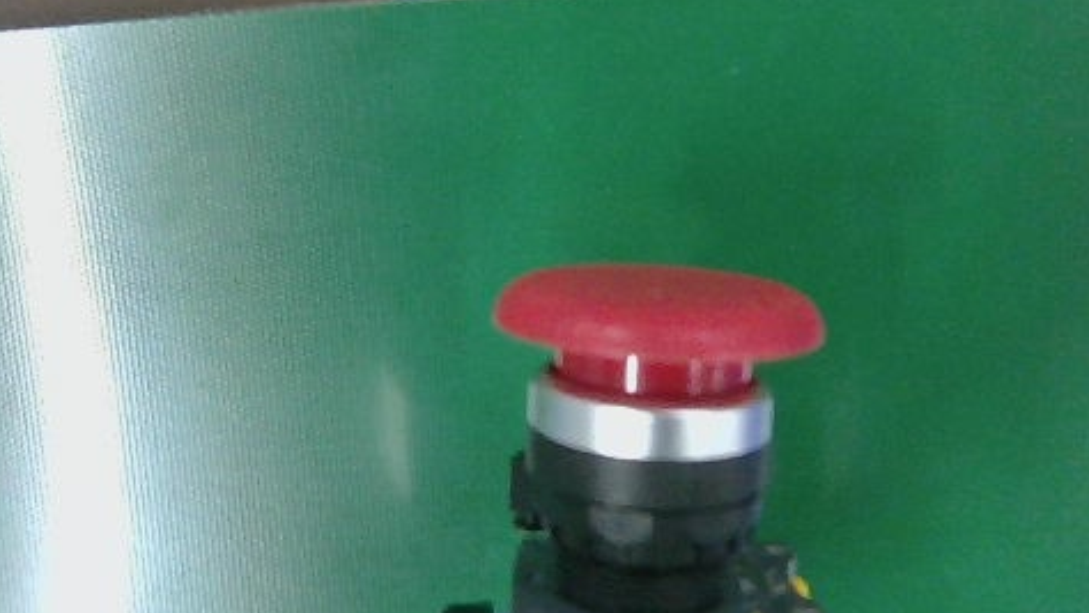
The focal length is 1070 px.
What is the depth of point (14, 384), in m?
0.186
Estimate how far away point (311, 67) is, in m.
0.175
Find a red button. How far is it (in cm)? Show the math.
Location: (635, 329)
Opposite edges: (496, 322), (822, 341)
Span in the image = sqrt((822 - 496)^2 + (341 - 322)^2) = 327 px
Real span ≈ 4.0 cm
Distance = focal length * real span / span in the image = 1070 * 4.0 / 327 = 13.1 cm
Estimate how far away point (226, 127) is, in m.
0.178
